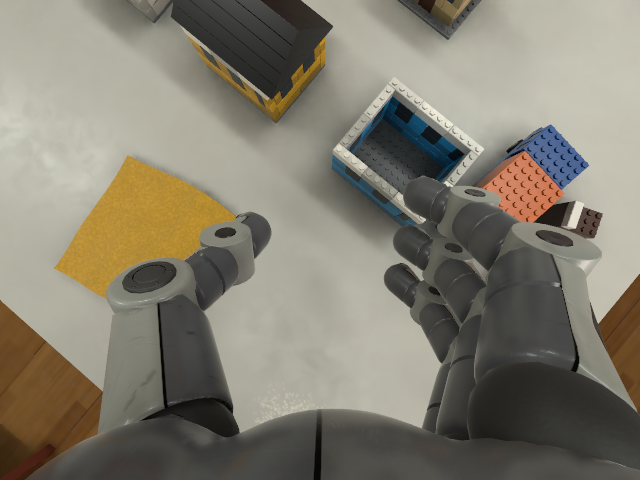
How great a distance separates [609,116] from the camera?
0.255 meters

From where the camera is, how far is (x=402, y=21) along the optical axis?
26.1 centimetres

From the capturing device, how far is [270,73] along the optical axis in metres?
0.200

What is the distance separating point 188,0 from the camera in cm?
20.0

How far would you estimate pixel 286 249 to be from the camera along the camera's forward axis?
0.846 ft

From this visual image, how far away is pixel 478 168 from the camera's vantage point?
25.6cm

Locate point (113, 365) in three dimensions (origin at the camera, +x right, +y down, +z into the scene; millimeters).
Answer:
(-57, 35, 70)

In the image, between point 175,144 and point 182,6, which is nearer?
point 182,6

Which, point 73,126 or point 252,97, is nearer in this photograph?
point 252,97

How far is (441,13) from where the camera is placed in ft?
0.823

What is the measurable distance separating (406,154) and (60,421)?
5.480ft

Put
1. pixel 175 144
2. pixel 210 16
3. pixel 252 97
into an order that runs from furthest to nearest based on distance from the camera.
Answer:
pixel 175 144 → pixel 252 97 → pixel 210 16

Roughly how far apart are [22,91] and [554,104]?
558 mm

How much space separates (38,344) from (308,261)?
150.4 centimetres

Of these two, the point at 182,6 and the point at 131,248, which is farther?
the point at 131,248

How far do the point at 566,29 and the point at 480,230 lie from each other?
0.328m

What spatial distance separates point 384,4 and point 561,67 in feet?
0.634

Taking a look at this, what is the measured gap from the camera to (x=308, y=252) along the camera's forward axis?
25.7 cm

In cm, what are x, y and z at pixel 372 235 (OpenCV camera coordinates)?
(5.4, -0.5, 25.6)

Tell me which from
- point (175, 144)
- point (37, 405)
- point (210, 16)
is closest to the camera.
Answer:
point (210, 16)

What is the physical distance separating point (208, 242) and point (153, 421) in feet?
0.287

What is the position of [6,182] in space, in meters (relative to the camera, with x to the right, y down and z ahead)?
(-0.333, -0.061, 0.266)

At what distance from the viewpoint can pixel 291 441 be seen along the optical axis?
30 mm
